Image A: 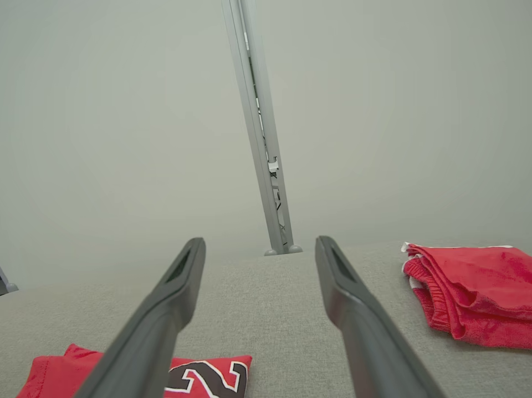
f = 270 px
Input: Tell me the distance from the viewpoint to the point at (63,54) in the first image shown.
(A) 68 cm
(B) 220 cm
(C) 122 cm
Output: A
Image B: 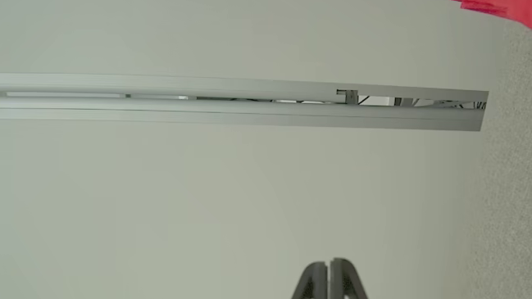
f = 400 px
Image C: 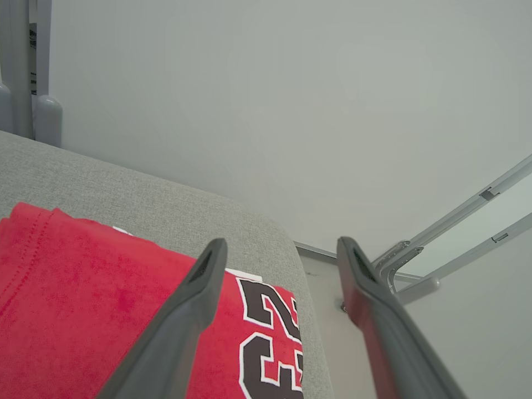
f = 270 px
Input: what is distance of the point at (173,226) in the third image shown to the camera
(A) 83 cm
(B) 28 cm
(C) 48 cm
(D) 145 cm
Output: B
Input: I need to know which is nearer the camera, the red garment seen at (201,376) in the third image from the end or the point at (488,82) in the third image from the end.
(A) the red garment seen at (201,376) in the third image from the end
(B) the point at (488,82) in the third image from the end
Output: A
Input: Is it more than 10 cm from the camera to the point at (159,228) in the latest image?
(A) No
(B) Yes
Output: B
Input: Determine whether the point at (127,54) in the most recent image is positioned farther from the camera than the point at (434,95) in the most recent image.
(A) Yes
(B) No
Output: B
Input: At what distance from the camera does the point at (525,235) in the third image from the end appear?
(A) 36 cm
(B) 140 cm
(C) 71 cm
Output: C
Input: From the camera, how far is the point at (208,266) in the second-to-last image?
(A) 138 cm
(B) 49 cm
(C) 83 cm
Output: C
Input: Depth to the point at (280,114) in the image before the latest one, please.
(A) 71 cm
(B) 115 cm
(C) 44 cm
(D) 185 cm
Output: A
